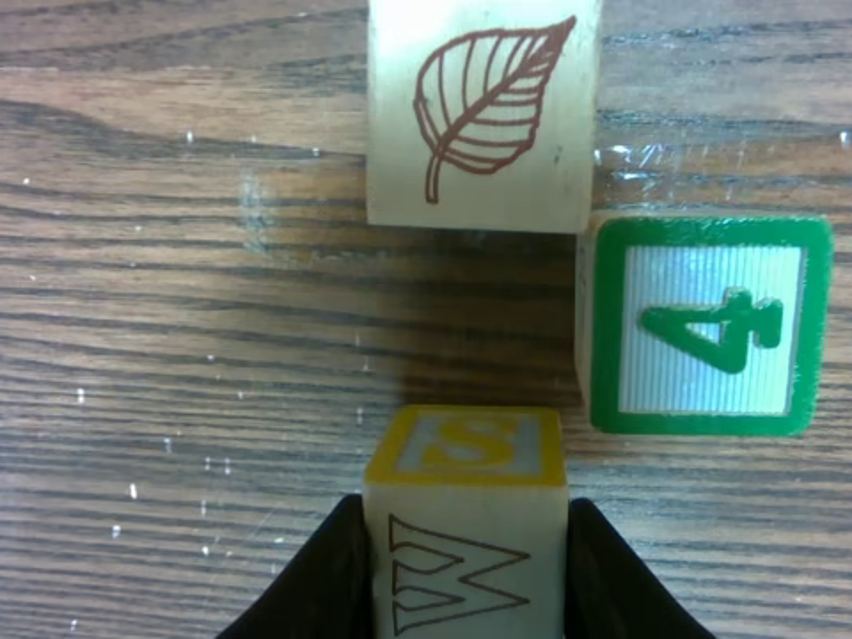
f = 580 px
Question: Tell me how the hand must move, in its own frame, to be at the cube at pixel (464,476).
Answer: Left: 0.3 cm / up: 1.6 cm / back: 0.6 cm.

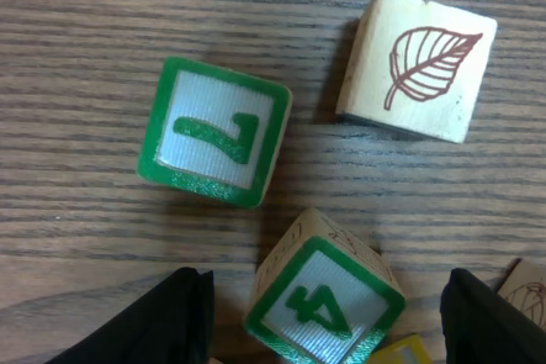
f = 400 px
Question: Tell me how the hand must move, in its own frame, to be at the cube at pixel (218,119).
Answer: Left: 2.1 cm / up: 3.8 cm / forward: 1.5 cm.

